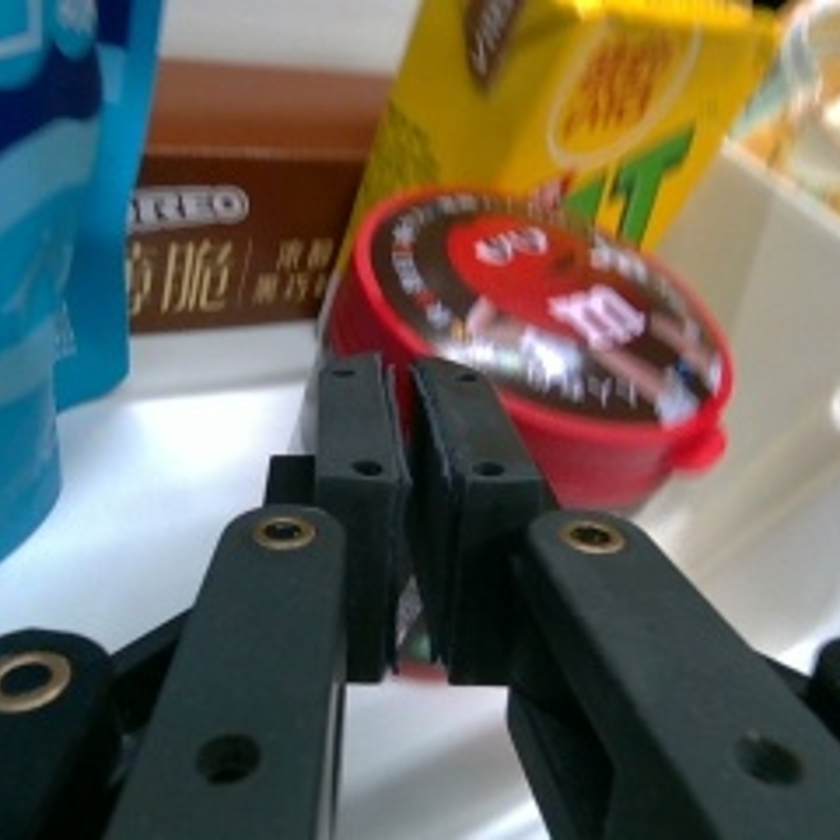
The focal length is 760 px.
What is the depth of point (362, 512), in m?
0.075
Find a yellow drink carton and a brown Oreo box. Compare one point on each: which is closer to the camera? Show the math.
Yellow drink carton: at (565, 103), depth ≈ 14.0 cm
Brown Oreo box: at (260, 131), depth ≈ 18.1 cm
Compare the depths: 14.0 < 18.1
Closer: yellow drink carton
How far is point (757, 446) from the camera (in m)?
0.180
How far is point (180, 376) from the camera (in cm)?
19.3
